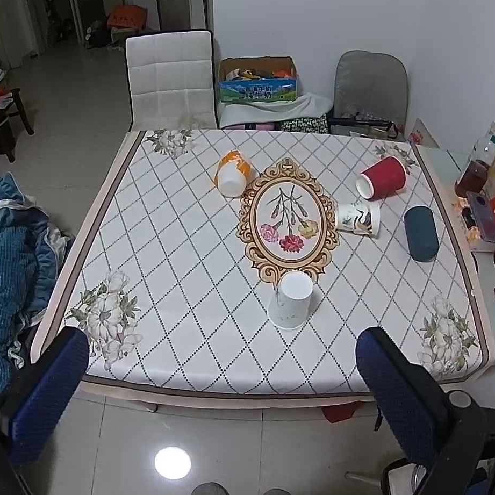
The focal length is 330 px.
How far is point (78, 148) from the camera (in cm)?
197.0
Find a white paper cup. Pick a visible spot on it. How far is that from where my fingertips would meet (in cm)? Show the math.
Where the fingertips would meet: pixel (219, 318), depth ≈ 13.1 cm
White paper cup: pixel (291, 302), depth ≈ 44.5 cm
Ahead = object depth − fingertip depth = 44.5 − 13.1 = 31.4 cm
Right of the fingertips ≈ 9.9 cm
Down from the fingertips ≈ 6.4 cm
Total distance = √(ahead² + right² + down²) = √(31.4² + 9.9² + 6.4²) = 33.5 cm
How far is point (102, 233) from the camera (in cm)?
63.2
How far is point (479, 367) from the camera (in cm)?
41.4
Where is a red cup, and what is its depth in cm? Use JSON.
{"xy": [384, 179], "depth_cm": 63.6}
